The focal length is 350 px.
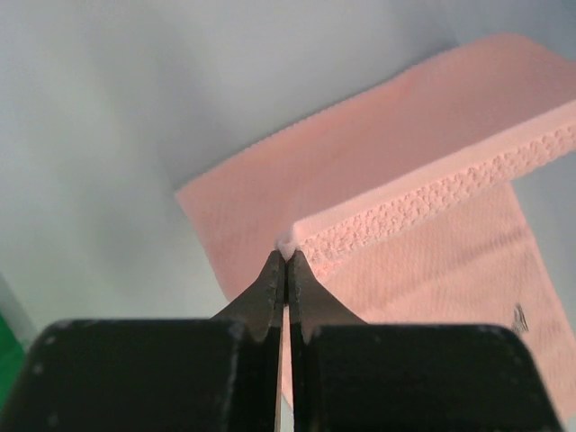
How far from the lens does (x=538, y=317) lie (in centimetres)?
29.8

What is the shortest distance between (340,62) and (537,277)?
243 mm

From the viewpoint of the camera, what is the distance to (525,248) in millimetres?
294

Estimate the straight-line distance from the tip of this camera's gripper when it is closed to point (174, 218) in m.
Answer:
0.119

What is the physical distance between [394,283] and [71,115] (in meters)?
0.253

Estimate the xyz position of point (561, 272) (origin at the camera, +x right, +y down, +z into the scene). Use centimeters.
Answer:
(23.6, 4.7, 30.5)

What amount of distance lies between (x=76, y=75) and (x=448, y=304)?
314 mm

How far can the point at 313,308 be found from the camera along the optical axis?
8.7 centimetres

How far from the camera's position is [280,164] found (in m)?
0.246

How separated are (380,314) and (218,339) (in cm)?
25.3

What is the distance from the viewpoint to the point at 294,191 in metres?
0.242

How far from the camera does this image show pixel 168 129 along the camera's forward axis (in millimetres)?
236

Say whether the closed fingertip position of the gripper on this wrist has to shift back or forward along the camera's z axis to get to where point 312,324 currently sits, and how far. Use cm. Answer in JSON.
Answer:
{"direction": "back", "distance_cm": 7.4}

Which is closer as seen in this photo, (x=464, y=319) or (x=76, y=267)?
(x=76, y=267)

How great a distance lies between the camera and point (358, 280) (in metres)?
0.263

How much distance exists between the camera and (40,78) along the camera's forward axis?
21.9cm

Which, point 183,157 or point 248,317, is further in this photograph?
point 183,157

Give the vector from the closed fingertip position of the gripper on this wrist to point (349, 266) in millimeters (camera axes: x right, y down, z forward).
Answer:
(45, 18, 112)

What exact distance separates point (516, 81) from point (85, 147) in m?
0.301

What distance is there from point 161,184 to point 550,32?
34.0cm

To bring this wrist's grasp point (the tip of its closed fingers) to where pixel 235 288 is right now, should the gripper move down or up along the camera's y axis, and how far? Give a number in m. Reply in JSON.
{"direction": "down", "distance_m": 0.028}

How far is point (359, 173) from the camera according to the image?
23.6cm

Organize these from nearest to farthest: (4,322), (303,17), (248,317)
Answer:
(248,317) → (4,322) → (303,17)

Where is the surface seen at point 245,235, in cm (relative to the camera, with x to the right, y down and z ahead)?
(-3.1, 1.1, 23.6)

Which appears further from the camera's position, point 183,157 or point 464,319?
point 464,319

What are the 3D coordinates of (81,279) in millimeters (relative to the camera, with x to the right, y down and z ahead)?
(-137, 39, 227)

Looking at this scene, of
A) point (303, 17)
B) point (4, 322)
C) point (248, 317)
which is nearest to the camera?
point (248, 317)
